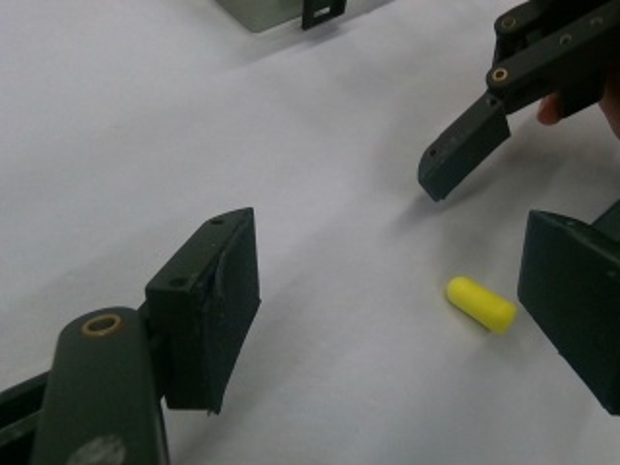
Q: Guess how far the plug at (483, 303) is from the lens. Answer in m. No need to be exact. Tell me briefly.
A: Roughly 0.15 metres from the viewpoint.
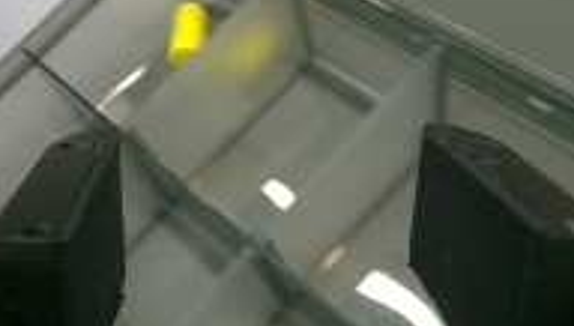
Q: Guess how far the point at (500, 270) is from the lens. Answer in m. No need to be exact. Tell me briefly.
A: Roughly 0.08 metres from the viewpoint.
